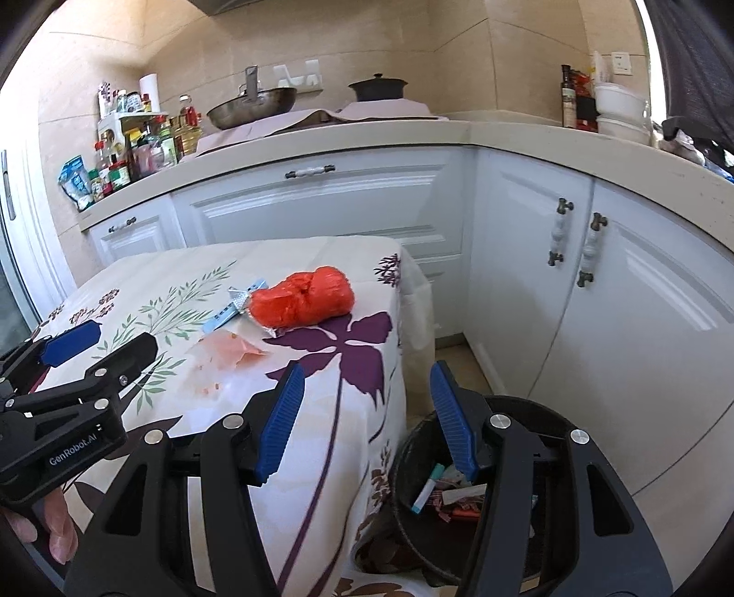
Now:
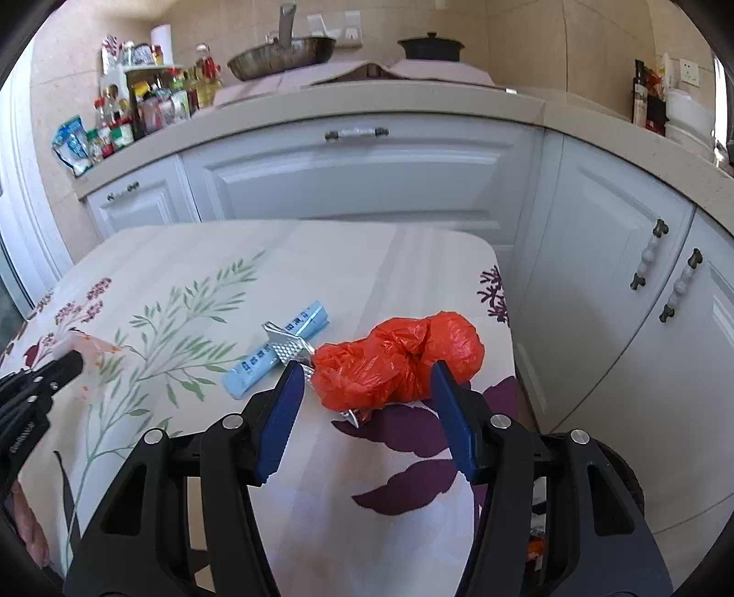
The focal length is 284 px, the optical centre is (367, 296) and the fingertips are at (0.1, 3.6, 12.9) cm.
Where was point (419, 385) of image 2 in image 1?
[309, 308]
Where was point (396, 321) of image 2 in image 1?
[296, 274]
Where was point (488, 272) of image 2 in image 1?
[388, 257]
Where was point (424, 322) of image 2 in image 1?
[311, 272]
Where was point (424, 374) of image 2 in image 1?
[310, 300]
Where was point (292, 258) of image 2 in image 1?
[254, 263]
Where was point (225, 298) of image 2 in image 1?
[207, 289]
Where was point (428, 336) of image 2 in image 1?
[311, 278]
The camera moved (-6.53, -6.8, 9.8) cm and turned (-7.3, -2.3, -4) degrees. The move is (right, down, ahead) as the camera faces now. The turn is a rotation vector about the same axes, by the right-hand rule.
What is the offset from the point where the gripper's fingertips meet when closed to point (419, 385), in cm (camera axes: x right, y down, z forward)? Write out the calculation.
In image 1: (309, 308)
Lens distortion: small
Corrected for the turn = (309, 308) rotated by (7.3, 2.3, 4) degrees = (321, 268)
Disparity in y = 268 - 385 = -117 px
Pixels from centre = 268 - 296 = -28 px
Depth = (focal length · move down - pixels from centre · move ahead) / disparity = (284 · (-6.8) - (-28) · 9.8) / (-117) = (-1931.2 - (-274.4)) / (-117) = -1656.8 / (-117) = 14.2 cm
Right of the camera ≈ 2.7 cm
Down from the camera ≈ 4.7 cm
Offset = (right, down, depth) - fingertips = (2.7, 4.7, 14.2) - (0.1, 3.6, 12.9) = (2.6, 1.1, 1.3) cm
Between the fingers? maybe
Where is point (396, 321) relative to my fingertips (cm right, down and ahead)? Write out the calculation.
In image 1: (296, 274)
Lens distortion: small
Corrected for the turn = (296, 274) rotated by (7.3, 2.3, 4) degrees = (310, 233)
Disparity in y = 233 - 321 = -88 px
Pixels from centre = 233 - 296 = -63 px
Depth = (focal length · move down - pixels from centre · move ahead) / disparity = (284 · (-6.8) - (-63) · 9.8) / (-88) = (-1931.2 - (-617.4)) / (-88) = -1313.8 / (-88) = 14.9 cm
Right of the camera = (x - centre x) · depth / focal length = (396 - 367) · 14.9 / 284 = 1.5 cm
Down from the camera = (y - centre y) · depth / focal length = (321 - 296) · 14.9 / 284 = 1.3 cm
Offset = (right, down, depth) - fingertips = (1.5, 1.3, 14.9) - (0.1, 3.6, 12.9) = (1.4, -2.3, 2.0) cm
Between the fingers? no
